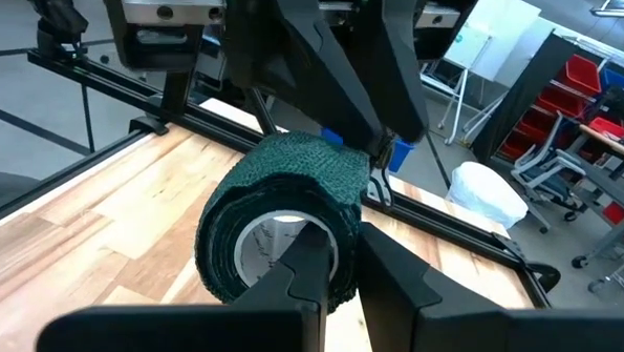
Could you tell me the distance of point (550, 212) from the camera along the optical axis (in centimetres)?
359.0

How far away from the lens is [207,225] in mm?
104

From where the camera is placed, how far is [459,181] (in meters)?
1.89

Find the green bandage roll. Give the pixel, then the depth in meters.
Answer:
[285,232], 0.112 meters

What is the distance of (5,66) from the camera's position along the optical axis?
2118 mm

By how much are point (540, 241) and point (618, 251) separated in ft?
1.76

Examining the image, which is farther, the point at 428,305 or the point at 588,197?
the point at 588,197

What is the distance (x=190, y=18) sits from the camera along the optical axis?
0.473 feet

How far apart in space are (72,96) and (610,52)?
207.67 inches

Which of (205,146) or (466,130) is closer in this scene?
(205,146)

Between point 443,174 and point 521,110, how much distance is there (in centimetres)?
139.4

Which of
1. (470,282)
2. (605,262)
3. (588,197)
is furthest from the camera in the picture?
(588,197)

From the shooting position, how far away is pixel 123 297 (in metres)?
0.32

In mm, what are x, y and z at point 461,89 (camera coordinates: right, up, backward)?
(1992, 1144, -4499)

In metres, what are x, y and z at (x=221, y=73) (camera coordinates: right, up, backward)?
(-0.676, 0.767, -2.530)

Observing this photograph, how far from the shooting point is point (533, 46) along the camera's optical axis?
414.0 cm

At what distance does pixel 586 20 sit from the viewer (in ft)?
13.08

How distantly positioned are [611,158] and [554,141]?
61.3 cm
